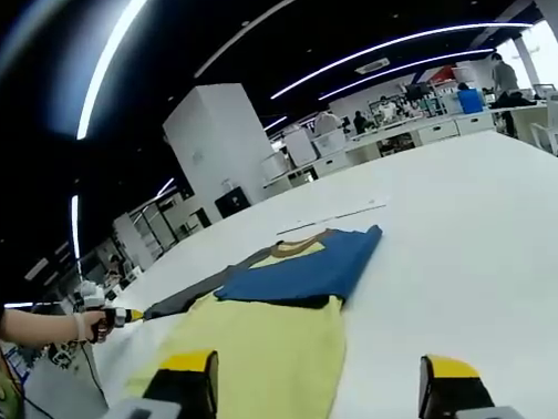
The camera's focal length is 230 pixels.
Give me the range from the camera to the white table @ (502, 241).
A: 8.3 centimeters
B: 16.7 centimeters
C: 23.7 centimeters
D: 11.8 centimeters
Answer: B
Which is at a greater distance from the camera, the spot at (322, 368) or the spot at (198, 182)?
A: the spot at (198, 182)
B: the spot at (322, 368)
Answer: A
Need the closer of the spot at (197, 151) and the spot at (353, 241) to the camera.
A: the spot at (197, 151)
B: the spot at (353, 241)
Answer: B
